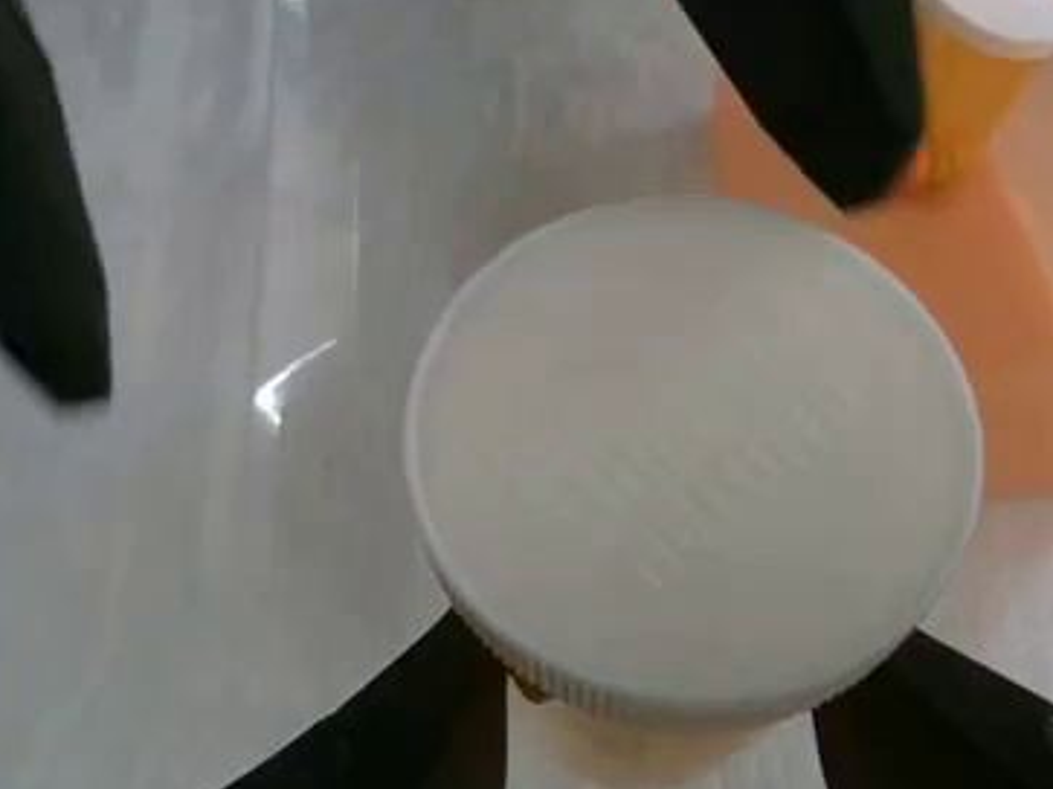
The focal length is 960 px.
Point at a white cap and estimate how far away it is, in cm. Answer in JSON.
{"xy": [691, 424], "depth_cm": 6.4}
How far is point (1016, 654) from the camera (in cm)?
24.6
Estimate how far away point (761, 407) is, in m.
0.065
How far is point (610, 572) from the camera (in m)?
0.061
